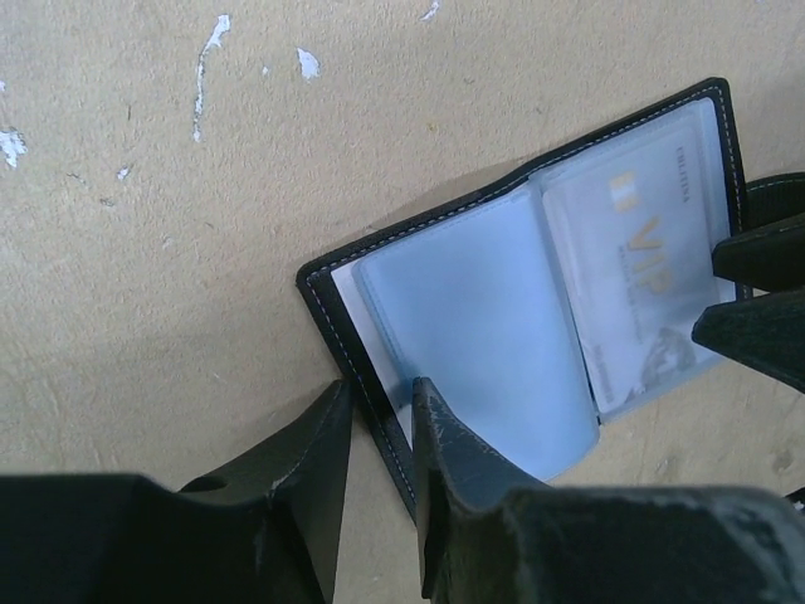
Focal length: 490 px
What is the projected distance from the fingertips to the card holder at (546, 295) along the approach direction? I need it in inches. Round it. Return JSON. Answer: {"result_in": 1}
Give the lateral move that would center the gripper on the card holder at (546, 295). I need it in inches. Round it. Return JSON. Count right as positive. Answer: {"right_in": 2}
